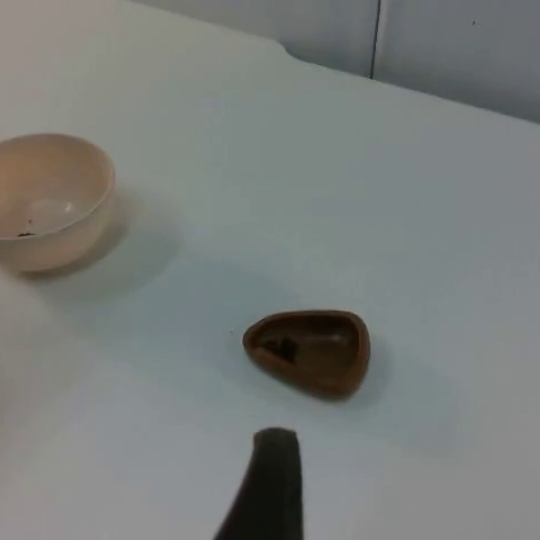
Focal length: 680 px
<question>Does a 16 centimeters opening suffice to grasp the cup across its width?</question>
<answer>yep</answer>
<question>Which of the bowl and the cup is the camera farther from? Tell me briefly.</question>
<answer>It would be the bowl.</answer>
